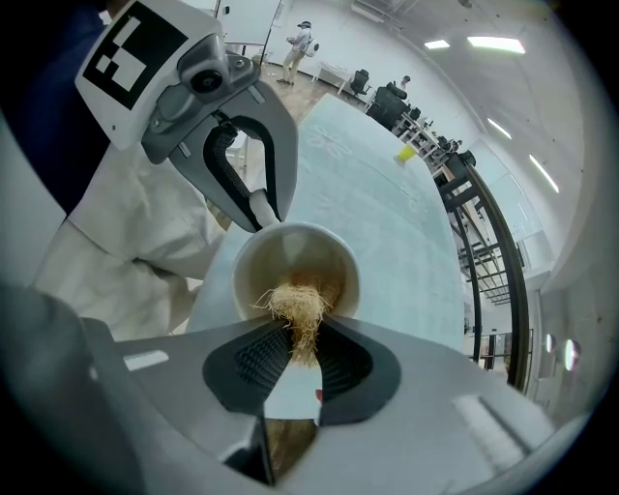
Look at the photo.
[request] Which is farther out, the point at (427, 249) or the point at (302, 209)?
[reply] The point at (427, 249)
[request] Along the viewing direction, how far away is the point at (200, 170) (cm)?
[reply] 8.2 cm
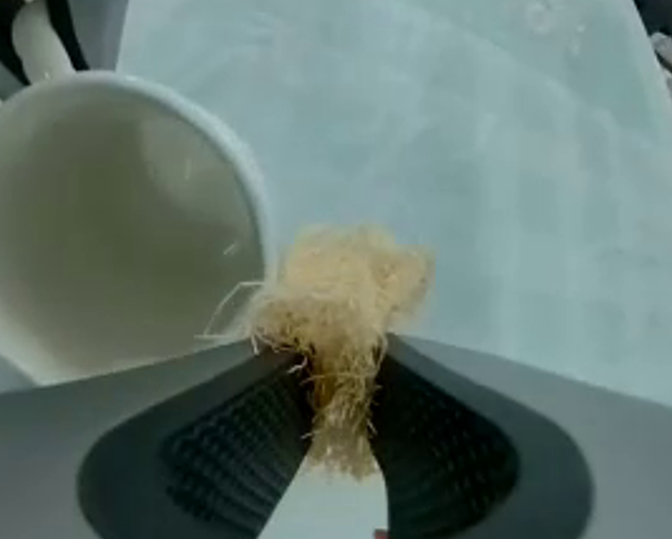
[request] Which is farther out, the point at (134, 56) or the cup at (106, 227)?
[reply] The point at (134, 56)
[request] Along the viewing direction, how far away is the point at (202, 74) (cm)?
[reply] 20.2 cm
